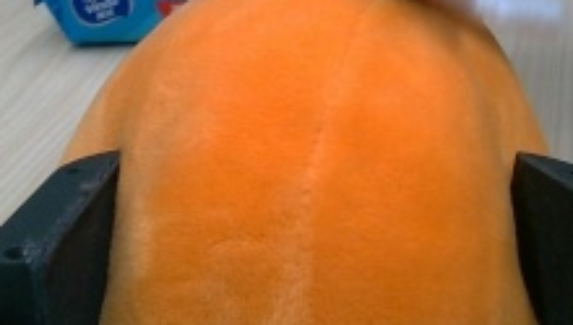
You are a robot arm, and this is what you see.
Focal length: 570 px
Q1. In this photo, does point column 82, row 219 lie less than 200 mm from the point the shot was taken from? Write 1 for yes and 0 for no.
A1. 1

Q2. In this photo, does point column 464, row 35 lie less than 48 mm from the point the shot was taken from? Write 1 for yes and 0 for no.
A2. 0

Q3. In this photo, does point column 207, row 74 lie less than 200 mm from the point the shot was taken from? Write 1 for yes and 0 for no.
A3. 1

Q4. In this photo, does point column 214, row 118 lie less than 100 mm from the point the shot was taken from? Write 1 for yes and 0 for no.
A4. 1

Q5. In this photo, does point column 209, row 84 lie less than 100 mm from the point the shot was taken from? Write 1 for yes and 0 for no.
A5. 1

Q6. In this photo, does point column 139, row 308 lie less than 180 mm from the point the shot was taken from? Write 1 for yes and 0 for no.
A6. 1

